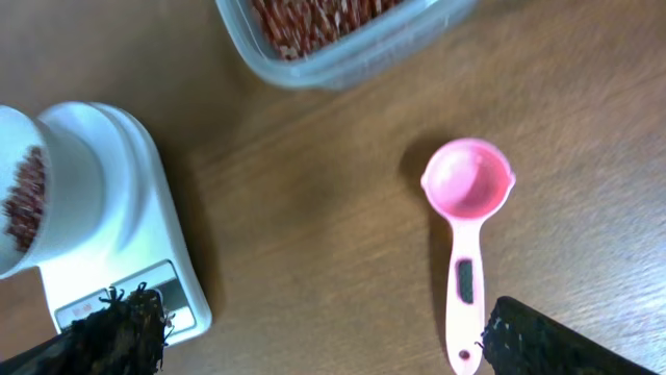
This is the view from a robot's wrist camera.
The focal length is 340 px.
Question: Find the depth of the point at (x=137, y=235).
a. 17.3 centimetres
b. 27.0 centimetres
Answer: b. 27.0 centimetres

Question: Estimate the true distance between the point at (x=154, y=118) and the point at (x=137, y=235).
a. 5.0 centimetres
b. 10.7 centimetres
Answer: b. 10.7 centimetres

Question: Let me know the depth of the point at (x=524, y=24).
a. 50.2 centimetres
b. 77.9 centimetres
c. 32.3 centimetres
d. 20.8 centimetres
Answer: d. 20.8 centimetres

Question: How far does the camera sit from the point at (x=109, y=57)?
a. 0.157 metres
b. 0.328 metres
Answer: b. 0.328 metres

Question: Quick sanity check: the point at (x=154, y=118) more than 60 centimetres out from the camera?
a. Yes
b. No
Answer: b. No

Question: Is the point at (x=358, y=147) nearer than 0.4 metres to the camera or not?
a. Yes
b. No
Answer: a. Yes

